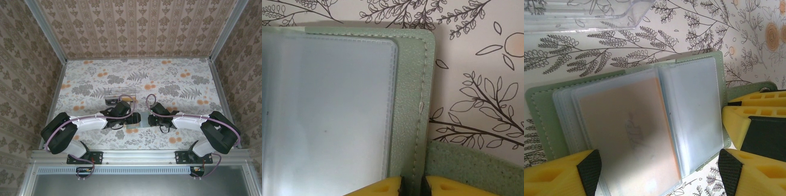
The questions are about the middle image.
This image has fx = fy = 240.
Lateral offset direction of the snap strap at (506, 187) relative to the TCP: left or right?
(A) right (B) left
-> A
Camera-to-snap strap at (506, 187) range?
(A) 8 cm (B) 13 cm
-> A
